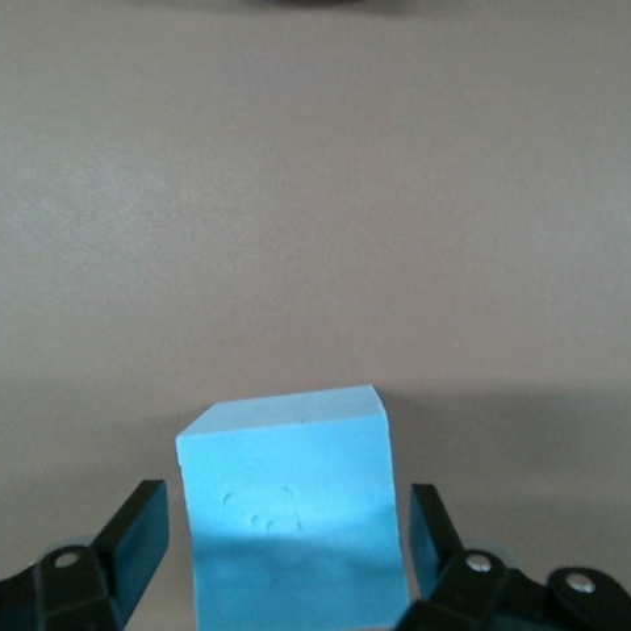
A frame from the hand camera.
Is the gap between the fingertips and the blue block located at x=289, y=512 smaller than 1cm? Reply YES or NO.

NO

